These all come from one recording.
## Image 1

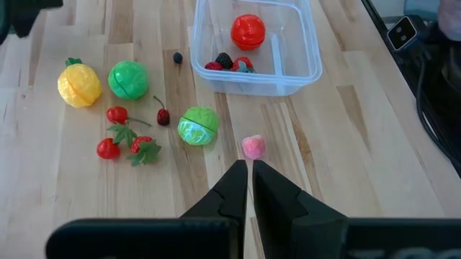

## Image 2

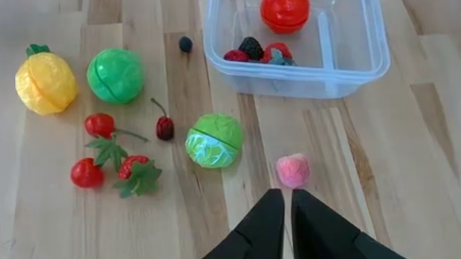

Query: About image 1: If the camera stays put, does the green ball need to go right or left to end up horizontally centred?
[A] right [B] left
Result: A
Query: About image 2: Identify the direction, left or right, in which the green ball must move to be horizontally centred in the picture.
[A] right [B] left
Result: A
